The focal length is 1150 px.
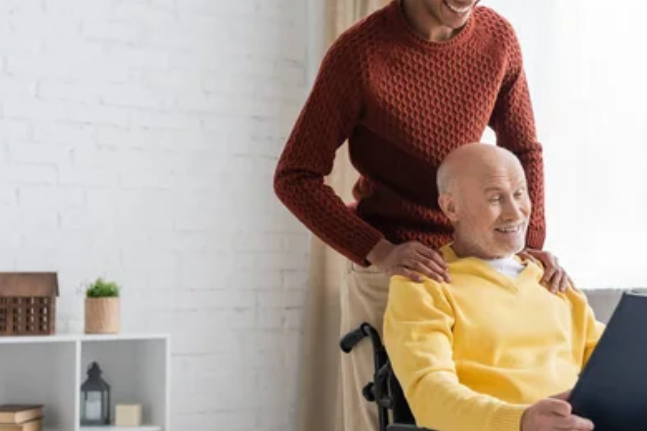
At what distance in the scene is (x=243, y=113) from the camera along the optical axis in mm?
4558

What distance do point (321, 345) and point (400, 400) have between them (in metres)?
2.41

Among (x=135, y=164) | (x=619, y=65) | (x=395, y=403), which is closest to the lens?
(x=395, y=403)

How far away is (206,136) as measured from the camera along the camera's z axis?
4469 millimetres

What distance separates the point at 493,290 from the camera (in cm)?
203

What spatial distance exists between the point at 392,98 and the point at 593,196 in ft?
4.13

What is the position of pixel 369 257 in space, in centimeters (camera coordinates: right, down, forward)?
(8, 8, 213)

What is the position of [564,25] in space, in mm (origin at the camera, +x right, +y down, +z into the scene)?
(726, -572, 3408)

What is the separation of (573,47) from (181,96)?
167cm

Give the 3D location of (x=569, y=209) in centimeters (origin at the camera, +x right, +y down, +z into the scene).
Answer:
(73, -2, 337)

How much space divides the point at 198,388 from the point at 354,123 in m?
2.39

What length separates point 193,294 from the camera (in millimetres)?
4414

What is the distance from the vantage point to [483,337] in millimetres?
1972

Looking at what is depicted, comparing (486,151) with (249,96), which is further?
(249,96)

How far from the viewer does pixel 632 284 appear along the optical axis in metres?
3.13

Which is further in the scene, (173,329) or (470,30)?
(173,329)

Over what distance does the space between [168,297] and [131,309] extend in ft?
0.48

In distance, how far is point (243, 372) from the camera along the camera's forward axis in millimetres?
4516

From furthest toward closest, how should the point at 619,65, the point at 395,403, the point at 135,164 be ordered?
the point at 135,164, the point at 619,65, the point at 395,403

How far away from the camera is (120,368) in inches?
166

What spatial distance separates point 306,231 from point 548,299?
2648mm

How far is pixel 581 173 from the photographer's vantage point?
333 cm

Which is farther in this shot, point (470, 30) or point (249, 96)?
point (249, 96)
